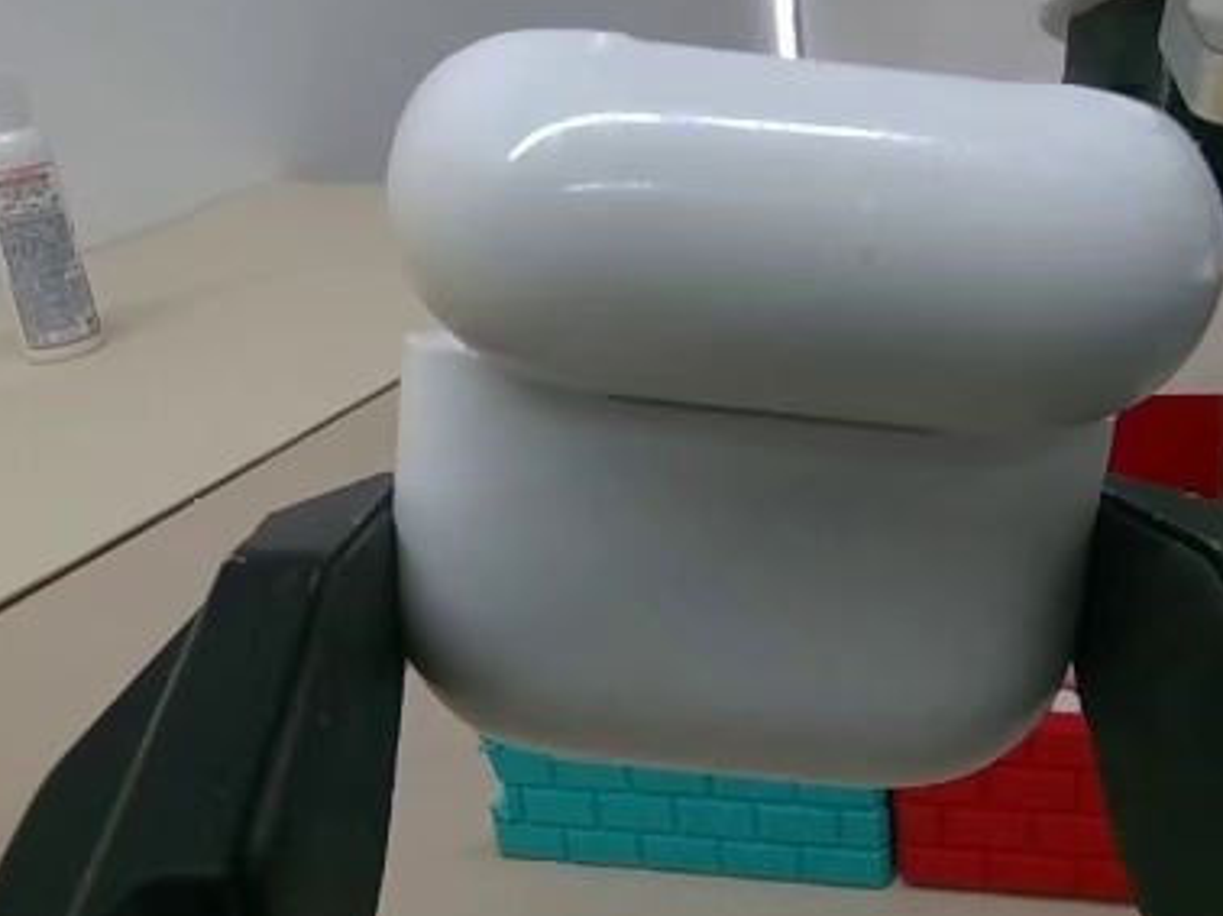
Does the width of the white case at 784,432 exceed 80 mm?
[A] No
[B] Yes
A
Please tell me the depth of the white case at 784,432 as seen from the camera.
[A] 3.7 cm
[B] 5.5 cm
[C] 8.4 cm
C
